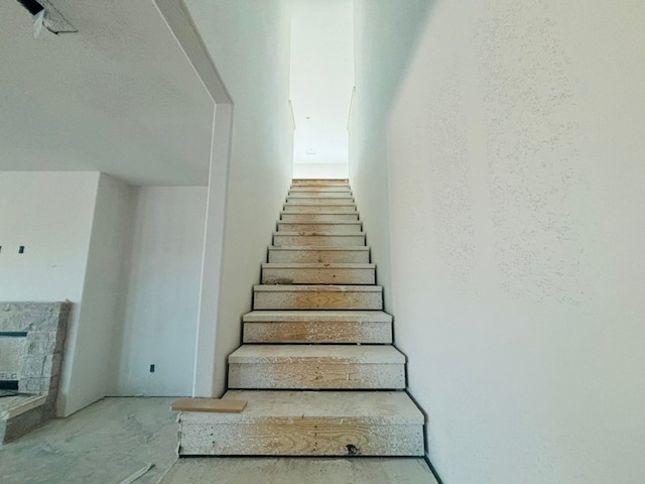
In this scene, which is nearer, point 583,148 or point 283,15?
point 583,148

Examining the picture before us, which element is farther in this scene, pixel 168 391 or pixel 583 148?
pixel 168 391

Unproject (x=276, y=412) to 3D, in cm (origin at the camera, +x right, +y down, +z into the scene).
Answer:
(-20, 74, 116)

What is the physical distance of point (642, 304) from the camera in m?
0.38

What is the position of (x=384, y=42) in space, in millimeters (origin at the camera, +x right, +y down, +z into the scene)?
(461, -1482, 1986)

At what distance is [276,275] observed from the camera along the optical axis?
2.24 m

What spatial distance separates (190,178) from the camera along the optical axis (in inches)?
130

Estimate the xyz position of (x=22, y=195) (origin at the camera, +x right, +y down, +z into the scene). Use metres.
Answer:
(-3.34, -0.52, 2.97)

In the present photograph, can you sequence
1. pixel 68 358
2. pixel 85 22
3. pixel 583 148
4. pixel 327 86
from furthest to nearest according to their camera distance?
pixel 327 86 > pixel 68 358 > pixel 85 22 > pixel 583 148

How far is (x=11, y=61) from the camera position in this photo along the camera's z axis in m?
1.54

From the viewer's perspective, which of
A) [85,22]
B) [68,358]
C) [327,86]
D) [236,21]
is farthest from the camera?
[327,86]

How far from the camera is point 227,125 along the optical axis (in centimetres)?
146

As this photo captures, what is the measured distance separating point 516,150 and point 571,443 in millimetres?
595

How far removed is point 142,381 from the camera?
10.4ft

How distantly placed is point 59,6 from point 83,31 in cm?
13

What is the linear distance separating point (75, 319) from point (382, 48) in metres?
3.84

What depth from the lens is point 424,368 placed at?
1179mm

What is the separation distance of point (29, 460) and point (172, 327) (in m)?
1.44

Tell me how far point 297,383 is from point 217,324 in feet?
1.73

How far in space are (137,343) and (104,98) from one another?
271 cm

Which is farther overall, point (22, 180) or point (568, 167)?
point (22, 180)

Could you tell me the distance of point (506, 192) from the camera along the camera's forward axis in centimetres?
66

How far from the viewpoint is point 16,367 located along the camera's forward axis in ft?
8.57
